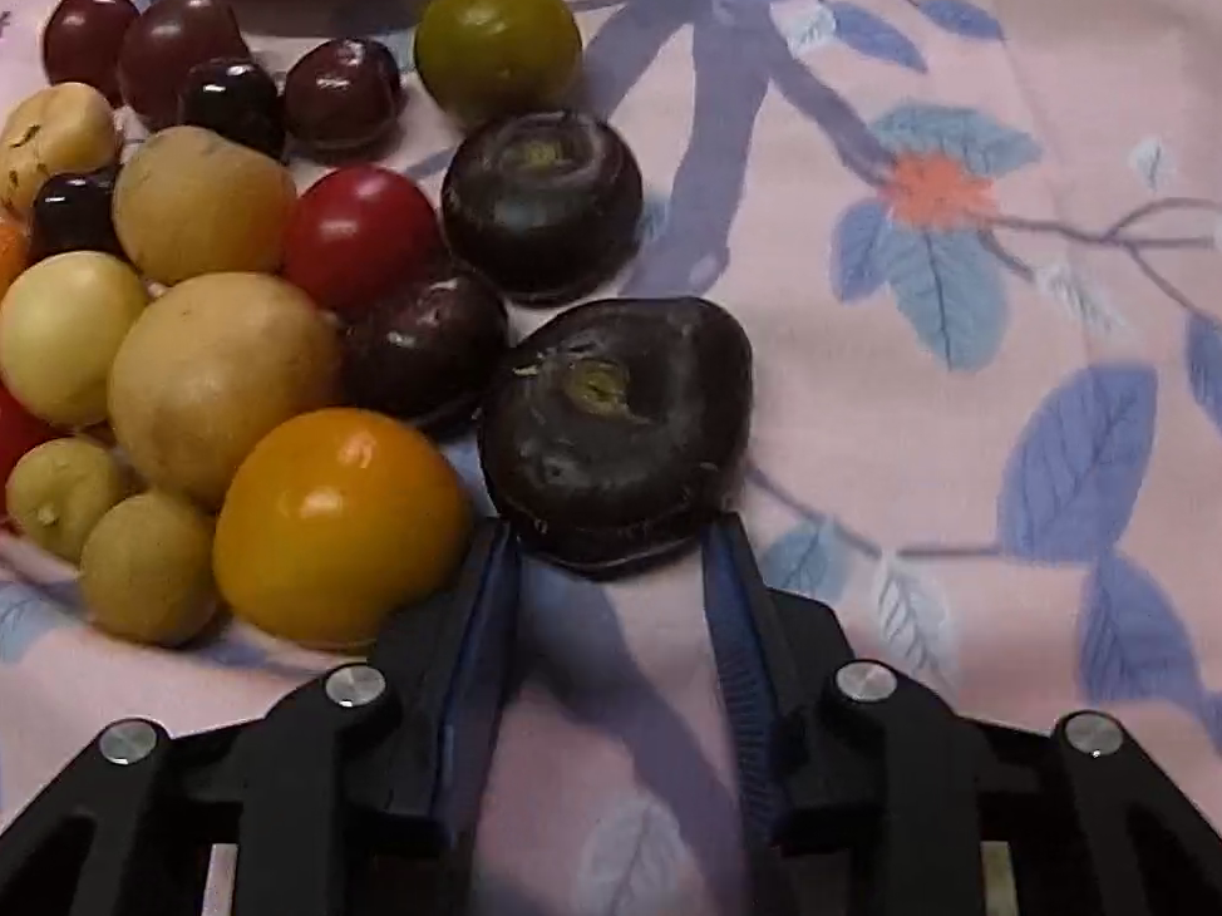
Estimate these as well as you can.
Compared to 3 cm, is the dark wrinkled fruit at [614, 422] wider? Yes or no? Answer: yes
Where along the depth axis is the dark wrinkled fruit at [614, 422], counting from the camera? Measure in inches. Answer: Depth: 4.6 in.
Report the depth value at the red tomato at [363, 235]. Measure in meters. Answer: Roughly 0.138 m from the viewpoint.
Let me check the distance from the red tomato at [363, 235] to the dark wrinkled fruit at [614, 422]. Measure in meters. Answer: Approximately 0.061 m.
